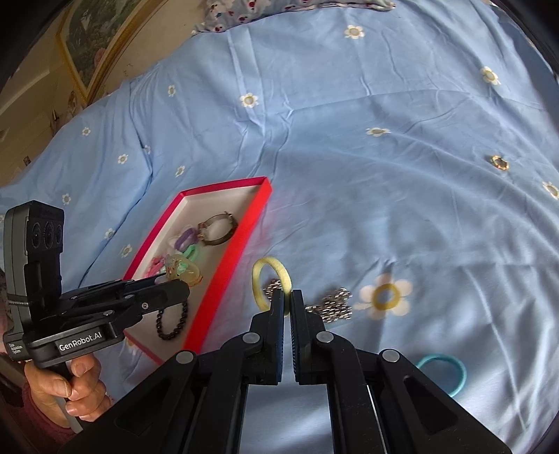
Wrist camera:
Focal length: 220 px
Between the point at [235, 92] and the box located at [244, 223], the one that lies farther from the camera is the point at [235, 92].
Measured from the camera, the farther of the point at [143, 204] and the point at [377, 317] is the point at [143, 204].
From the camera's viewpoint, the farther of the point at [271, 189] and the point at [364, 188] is the point at [271, 189].
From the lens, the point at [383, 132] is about 31.9cm away.
